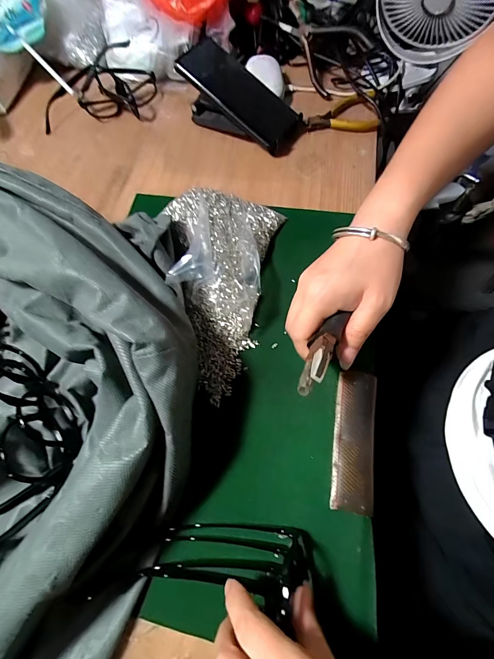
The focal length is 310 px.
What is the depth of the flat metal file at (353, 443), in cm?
27.5
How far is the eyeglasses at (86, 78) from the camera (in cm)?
46.2
